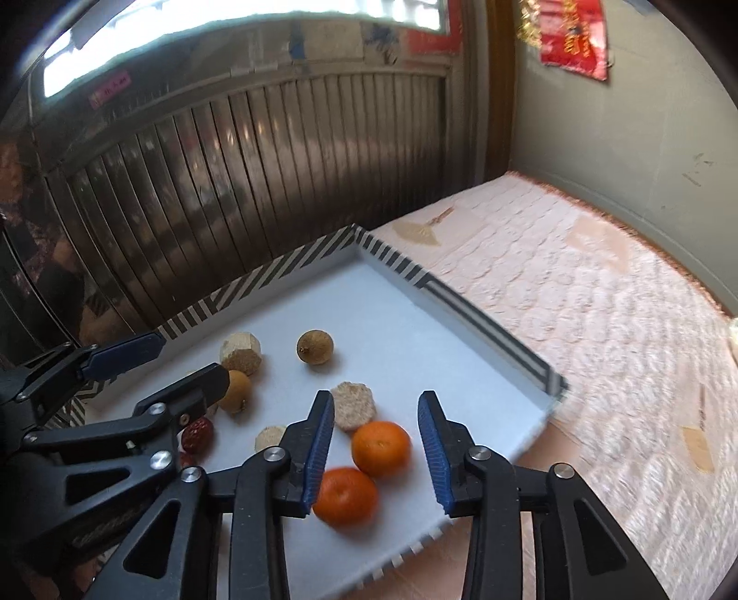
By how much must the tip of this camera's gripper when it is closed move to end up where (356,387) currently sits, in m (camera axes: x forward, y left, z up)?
(0.029, 0.009, 0.003)

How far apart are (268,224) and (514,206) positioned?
35.1cm

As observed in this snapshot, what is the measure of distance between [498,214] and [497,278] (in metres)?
0.146

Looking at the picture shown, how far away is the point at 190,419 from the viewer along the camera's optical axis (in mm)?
95

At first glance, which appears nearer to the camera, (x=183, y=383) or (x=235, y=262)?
(x=183, y=383)

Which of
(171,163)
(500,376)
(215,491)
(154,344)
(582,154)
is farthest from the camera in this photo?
(582,154)

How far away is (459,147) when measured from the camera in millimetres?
500

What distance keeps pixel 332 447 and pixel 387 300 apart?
125mm

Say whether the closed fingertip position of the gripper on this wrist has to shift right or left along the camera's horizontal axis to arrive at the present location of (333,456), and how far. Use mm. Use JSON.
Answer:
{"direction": "left", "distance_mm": 23}

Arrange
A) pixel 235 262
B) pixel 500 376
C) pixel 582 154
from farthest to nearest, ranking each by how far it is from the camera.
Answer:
1. pixel 582 154
2. pixel 235 262
3. pixel 500 376

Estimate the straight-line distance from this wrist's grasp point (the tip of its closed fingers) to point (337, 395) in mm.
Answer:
35

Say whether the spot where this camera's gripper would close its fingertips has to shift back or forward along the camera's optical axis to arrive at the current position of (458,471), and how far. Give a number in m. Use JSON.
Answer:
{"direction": "back", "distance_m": 0.058}

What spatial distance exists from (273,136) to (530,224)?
34.6cm

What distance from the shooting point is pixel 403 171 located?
45.3 cm

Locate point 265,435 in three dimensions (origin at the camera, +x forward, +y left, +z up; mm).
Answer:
(150, 61, -63)

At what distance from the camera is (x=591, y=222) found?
0.325 m

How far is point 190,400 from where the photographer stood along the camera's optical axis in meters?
0.097

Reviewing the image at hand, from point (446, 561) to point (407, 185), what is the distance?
21.16 inches

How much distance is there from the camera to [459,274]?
0.255 metres

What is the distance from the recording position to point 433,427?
9.4cm

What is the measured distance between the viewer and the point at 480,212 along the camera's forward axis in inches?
13.38

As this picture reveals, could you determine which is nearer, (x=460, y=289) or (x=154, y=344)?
(x=154, y=344)

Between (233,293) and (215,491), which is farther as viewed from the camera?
(233,293)

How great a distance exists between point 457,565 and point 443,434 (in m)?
0.094

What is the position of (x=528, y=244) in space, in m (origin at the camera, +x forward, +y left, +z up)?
(0.284, -0.183, 0.096)

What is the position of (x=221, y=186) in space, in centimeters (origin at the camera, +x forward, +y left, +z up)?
(26.7, 17.4, 16.4)

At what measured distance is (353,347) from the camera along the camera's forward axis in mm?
205
